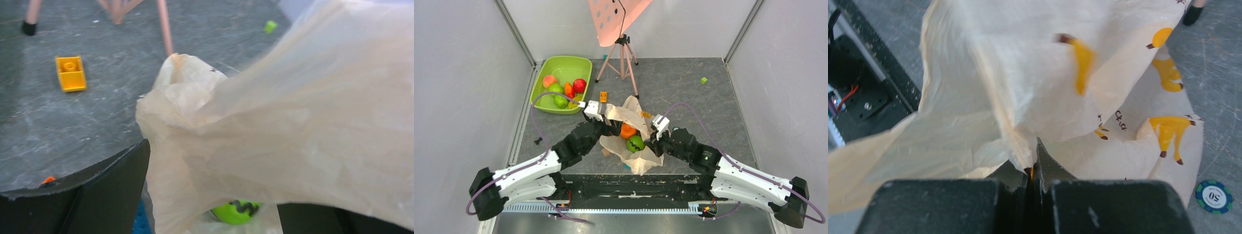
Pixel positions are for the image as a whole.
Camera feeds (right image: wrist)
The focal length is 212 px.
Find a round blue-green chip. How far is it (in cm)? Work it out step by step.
Pixel: (1213, 196)
Endpoints: (1214, 180), (1214, 212)
Span in the image = 212 - 180 = 32 px
True span ~ 4.0 cm
Distance from the camera = focal length * true span / span in the image = 212 * 4.0 / 32 = 26.5 cm
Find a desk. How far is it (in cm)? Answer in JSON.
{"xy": [1218, 98], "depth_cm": 29.9}
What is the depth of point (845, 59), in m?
0.357
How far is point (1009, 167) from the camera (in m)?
0.091
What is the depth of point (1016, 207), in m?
0.049
